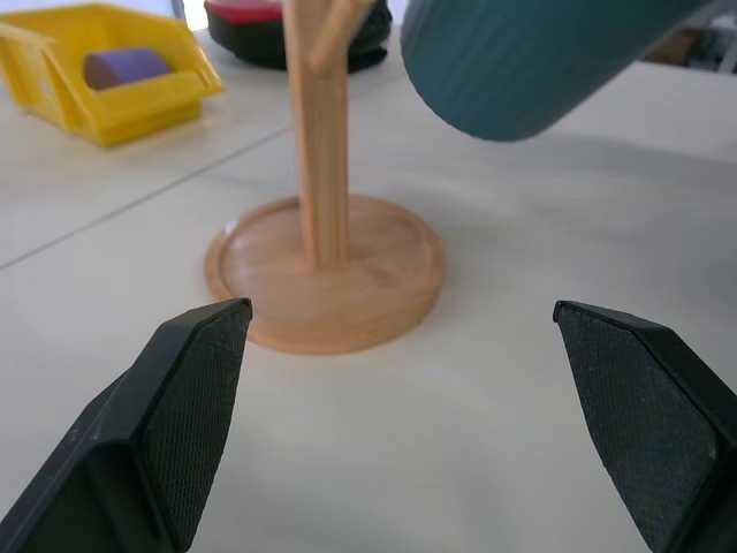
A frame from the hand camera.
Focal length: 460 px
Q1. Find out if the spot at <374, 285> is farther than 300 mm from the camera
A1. no

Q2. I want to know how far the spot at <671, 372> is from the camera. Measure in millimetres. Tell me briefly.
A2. I'd estimate 67 mm.

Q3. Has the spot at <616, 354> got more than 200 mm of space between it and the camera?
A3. no

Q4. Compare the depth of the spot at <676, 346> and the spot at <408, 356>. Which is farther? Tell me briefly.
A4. The spot at <408, 356> is the more distant one.

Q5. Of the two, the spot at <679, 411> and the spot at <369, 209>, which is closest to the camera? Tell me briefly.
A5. Pretty sure it's the spot at <679, 411>.

